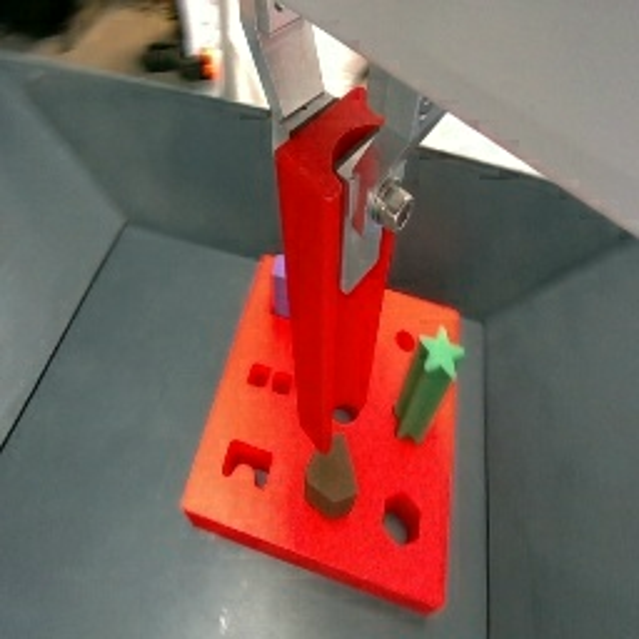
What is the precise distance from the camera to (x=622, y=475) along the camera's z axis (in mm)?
314

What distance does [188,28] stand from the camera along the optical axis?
43.6cm

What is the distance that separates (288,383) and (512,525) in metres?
0.238

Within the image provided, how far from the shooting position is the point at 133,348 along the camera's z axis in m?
0.456

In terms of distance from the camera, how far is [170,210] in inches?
20.10

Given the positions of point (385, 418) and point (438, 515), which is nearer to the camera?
point (438, 515)

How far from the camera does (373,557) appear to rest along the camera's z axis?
12.73 inches

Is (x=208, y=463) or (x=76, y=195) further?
(x=76, y=195)

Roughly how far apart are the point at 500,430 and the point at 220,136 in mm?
392

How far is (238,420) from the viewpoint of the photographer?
0.372 metres

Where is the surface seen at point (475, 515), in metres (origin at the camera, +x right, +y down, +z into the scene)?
(0.164, 0.148, 0.389)

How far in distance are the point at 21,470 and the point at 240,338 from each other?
0.242 meters

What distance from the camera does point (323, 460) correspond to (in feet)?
1.006

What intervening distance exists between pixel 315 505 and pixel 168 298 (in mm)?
280

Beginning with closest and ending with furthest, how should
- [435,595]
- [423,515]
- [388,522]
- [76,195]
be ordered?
[435,595] < [423,515] < [388,522] < [76,195]

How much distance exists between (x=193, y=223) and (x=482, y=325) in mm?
386

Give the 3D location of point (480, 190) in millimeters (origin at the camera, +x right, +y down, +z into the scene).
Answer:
(177, -101, 407)

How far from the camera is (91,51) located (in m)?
0.585

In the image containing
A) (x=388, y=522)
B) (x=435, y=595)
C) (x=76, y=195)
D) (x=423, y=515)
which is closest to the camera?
(x=435, y=595)

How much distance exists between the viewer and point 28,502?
0.378 m

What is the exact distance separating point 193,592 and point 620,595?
1.128 ft

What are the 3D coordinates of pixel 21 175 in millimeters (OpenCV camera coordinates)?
(-341, -126, 451)

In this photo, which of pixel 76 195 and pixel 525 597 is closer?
pixel 525 597
